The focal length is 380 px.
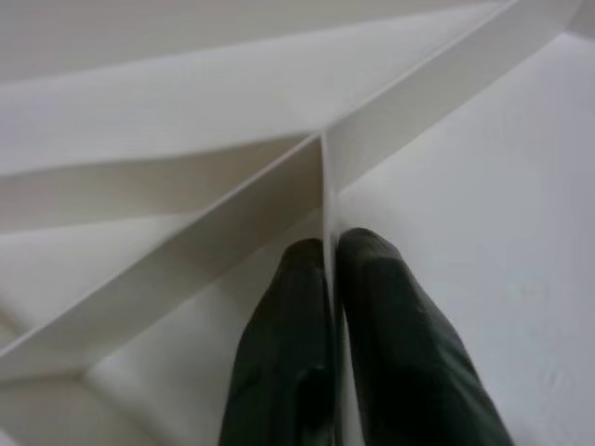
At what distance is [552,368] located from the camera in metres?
0.103

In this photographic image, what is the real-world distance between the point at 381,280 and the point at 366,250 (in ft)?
0.036

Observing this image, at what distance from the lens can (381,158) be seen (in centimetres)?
13.5

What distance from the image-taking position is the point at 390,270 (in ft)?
0.233

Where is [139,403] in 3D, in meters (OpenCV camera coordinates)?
(-0.052, 0.058, 0.120)

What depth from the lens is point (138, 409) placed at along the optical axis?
0.391ft

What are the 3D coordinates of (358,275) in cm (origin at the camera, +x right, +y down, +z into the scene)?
(1.1, 1.0, 7.2)

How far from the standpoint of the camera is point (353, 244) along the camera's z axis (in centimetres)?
8.2

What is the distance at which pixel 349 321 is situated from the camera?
0.071m

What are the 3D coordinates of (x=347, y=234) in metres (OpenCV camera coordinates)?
(0.011, 0.003, 0.092)

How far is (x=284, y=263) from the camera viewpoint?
0.079 meters

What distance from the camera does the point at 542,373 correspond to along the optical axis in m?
0.103

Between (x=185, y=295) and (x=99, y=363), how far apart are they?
3.5cm

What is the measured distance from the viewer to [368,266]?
73 millimetres
